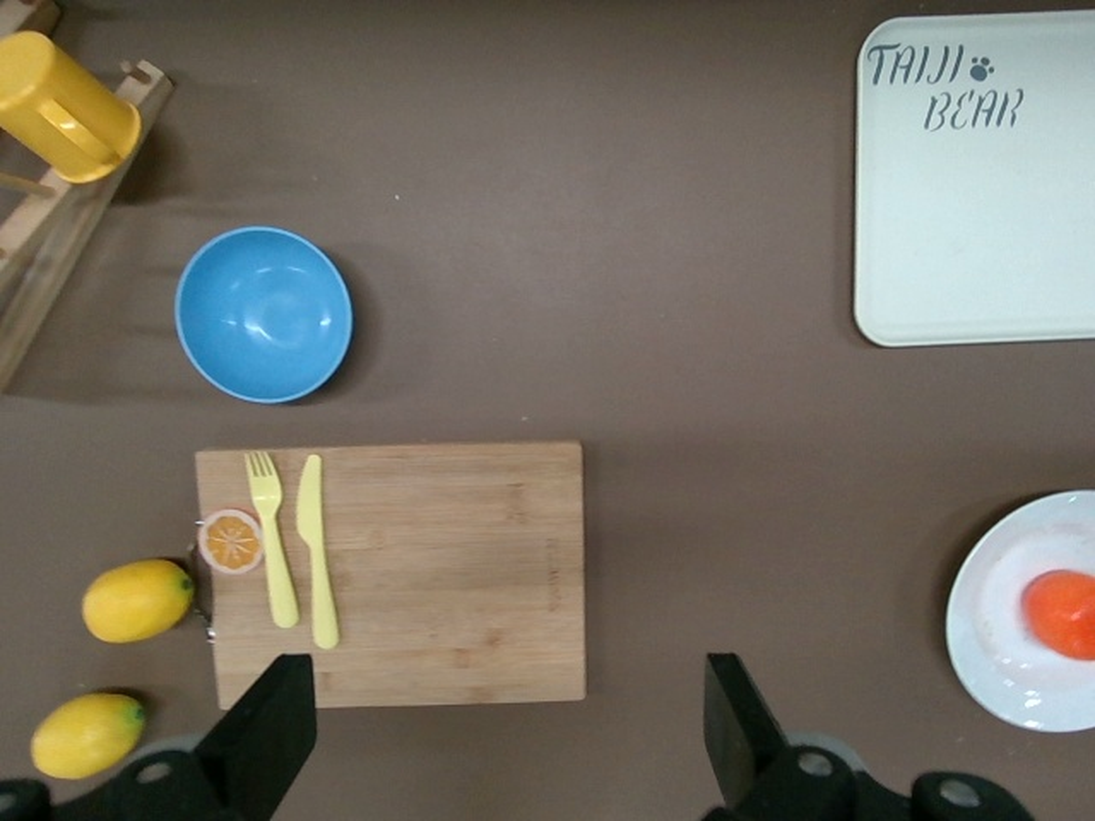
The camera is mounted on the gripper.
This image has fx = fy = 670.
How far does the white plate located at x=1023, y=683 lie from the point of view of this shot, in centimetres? 61.0 cm
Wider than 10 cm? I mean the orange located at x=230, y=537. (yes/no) no
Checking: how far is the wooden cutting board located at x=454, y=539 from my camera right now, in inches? 22.6 in
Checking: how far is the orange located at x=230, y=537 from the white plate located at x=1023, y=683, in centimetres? 73.1 cm
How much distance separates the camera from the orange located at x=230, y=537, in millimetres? 568 mm
